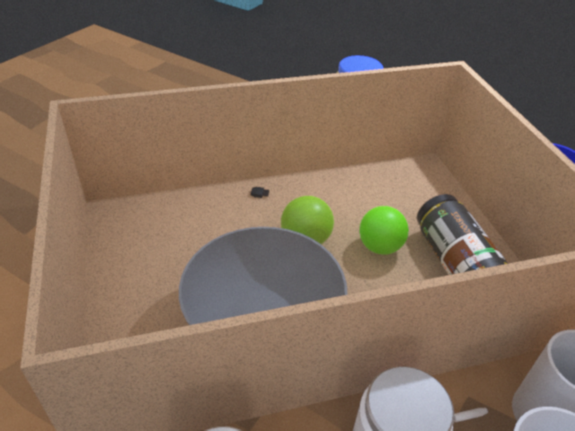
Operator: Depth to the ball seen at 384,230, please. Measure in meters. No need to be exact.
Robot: 0.69
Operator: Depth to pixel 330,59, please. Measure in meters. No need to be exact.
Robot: 2.73
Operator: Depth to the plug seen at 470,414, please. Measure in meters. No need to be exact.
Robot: 0.56
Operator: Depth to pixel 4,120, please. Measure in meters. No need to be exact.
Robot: 0.95
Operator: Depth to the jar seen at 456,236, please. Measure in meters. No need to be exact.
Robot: 0.68
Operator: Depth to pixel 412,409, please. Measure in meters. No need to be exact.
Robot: 0.44
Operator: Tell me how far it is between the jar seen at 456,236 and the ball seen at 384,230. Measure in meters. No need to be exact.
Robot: 0.09
